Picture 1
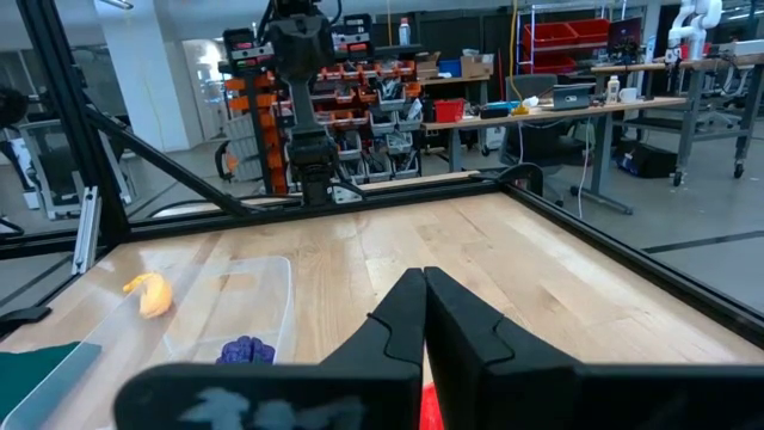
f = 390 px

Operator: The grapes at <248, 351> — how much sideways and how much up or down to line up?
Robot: left: 12 centimetres / down: 15 centimetres
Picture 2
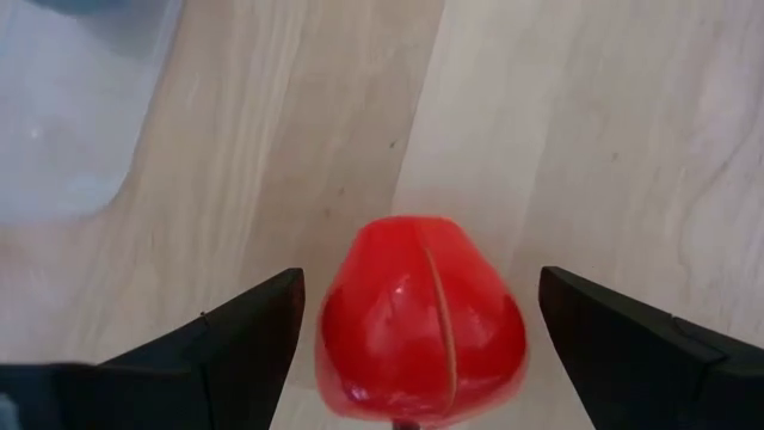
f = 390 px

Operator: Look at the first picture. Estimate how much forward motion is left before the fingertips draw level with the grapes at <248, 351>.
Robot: about 15 centimetres
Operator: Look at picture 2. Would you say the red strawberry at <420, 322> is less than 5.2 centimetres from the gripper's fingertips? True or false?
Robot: true
